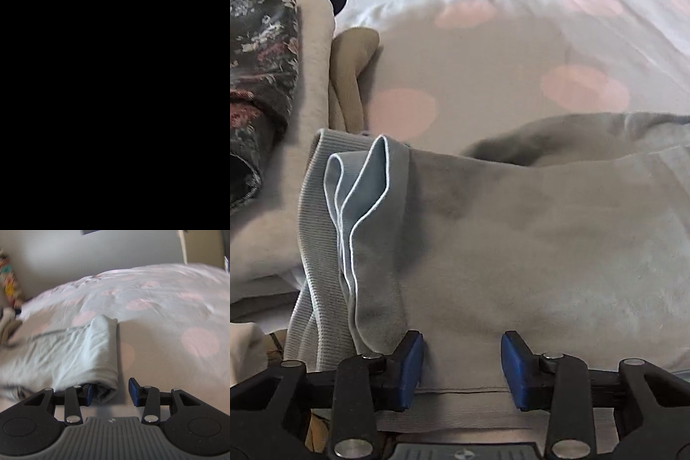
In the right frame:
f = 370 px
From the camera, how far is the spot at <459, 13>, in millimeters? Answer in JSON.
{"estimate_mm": 372}

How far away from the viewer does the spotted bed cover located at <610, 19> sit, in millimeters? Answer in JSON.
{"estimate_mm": 333}

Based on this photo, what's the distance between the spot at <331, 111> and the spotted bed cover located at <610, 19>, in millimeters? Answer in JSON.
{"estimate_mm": 307}

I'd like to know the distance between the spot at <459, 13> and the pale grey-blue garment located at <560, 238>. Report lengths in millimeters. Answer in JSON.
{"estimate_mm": 324}

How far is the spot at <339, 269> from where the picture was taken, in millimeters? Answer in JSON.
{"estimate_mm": 136}

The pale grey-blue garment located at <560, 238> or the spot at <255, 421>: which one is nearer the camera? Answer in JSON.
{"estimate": "spot at <255, 421>"}

